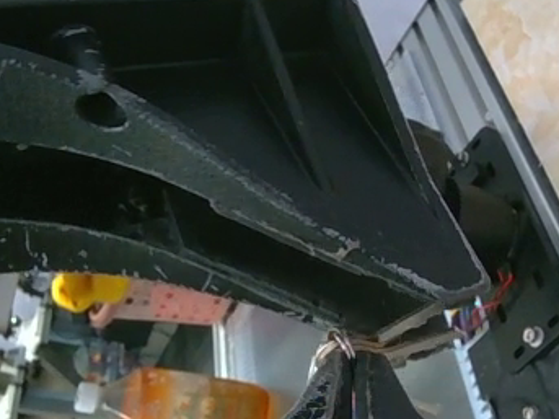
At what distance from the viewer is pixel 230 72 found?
0.161m

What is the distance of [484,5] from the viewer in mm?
622

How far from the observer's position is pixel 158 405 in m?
0.729

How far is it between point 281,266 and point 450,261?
44mm

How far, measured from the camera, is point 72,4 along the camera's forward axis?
0.143m

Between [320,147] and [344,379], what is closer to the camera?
[344,379]

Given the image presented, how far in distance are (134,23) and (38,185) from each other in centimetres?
4.6

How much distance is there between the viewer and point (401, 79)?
722 mm

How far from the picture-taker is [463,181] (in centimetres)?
55.1

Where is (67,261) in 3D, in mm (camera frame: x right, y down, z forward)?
(-49, 13, 173)

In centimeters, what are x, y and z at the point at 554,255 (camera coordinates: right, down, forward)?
(18.4, 3.0, 45.0)

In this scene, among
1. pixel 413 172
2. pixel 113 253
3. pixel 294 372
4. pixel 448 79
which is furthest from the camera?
pixel 294 372

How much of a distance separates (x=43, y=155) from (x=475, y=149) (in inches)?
17.55

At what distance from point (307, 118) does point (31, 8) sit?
2.19 inches

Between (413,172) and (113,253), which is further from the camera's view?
(113,253)

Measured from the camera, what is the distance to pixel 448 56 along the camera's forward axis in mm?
648

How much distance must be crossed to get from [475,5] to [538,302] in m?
0.311

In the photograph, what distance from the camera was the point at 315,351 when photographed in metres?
0.732

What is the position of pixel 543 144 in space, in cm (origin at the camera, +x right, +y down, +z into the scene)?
(19.3, -4.8, 49.8)

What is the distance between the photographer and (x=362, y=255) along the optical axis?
5.21 inches

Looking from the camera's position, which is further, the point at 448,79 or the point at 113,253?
the point at 448,79

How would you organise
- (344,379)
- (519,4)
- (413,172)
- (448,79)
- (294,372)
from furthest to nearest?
(294,372), (448,79), (519,4), (413,172), (344,379)
